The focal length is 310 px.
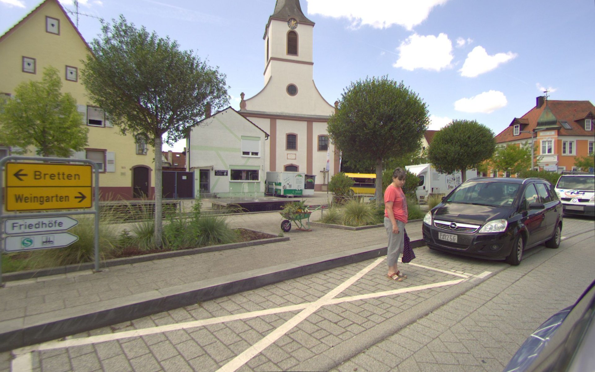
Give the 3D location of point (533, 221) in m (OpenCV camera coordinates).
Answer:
(4.54, 0.71, 5.82)

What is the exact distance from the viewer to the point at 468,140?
13.9 m

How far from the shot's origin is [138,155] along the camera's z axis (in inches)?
898

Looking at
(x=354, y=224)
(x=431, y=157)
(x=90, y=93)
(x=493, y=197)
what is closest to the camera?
(x=90, y=93)

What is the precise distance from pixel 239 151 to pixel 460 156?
1970 cm

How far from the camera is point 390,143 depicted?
374 inches

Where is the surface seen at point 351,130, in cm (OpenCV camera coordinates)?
(182, -157, 959)

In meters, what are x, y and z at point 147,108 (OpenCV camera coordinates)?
(-2.93, -1.44, 6.17)

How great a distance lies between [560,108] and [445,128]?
41007mm

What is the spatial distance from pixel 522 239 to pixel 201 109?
6592 millimetres

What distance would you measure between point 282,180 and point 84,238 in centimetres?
2540

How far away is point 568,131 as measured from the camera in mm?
39134

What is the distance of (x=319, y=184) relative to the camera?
161 ft

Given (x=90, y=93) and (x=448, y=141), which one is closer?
(x=90, y=93)

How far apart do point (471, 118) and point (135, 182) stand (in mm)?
22042

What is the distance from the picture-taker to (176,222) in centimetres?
650

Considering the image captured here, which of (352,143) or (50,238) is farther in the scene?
(352,143)

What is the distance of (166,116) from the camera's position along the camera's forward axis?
6.47m

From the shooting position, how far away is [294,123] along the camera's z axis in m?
48.2

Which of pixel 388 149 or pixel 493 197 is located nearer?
pixel 493 197

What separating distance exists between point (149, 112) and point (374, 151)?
7.30 metres

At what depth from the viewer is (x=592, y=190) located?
43.1 feet

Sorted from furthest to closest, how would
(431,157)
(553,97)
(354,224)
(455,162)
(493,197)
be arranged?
(553,97) > (431,157) > (455,162) > (354,224) > (493,197)
